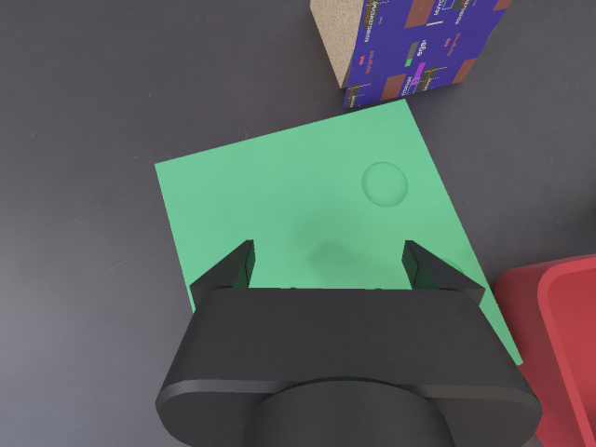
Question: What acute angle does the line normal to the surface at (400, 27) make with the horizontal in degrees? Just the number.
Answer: 13

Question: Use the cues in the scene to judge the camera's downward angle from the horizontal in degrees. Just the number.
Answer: 76

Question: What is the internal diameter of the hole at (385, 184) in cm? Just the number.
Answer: 3.6

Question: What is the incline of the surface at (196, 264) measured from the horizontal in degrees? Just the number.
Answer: 0

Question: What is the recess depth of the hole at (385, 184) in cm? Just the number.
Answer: 0.3

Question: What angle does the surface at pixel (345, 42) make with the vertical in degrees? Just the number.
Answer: 0

